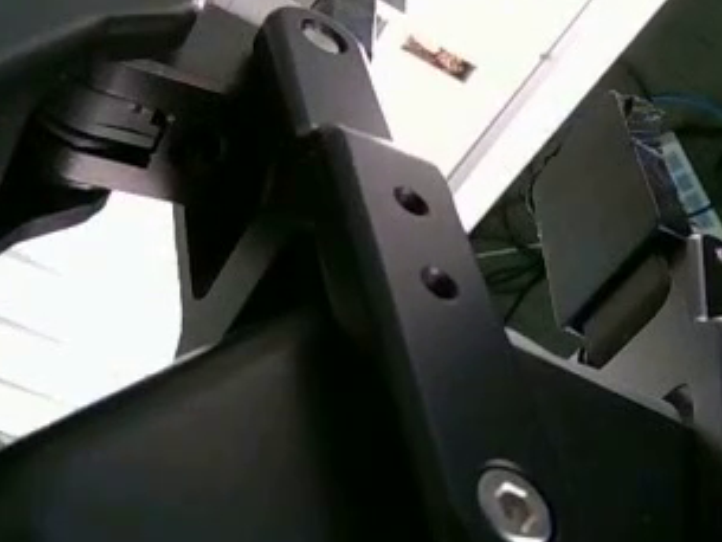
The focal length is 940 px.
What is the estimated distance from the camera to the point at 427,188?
98mm

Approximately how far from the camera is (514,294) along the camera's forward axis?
4.742ft

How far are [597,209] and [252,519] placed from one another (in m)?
0.099

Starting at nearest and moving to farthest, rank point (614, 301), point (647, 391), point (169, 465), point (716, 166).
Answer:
point (169, 465) → point (647, 391) → point (614, 301) → point (716, 166)

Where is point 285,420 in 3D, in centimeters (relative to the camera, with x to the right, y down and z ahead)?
(-0.6, 1.2, 7.6)

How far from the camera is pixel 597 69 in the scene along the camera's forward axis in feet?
1.020

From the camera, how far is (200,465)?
6.9cm

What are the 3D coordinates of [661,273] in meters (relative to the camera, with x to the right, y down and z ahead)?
(0.043, 0.000, 0.132)

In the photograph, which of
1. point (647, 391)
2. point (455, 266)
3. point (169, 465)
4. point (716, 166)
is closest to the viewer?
point (169, 465)

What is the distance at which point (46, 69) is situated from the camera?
3.68 inches

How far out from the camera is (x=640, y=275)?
13.7 cm

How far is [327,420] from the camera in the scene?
7.8 centimetres

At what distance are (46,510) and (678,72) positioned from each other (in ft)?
4.114

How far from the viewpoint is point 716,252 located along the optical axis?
12.9cm

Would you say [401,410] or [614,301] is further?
[614,301]

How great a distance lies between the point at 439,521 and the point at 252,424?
1.7 cm

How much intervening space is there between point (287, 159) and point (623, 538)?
1.99 inches

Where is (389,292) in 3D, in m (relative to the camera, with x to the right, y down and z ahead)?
(0.003, 0.002, 0.082)

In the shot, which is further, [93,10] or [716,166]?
[716,166]

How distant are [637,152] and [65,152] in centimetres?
8.7

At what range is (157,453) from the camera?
0.068 m

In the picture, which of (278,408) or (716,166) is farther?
(716,166)
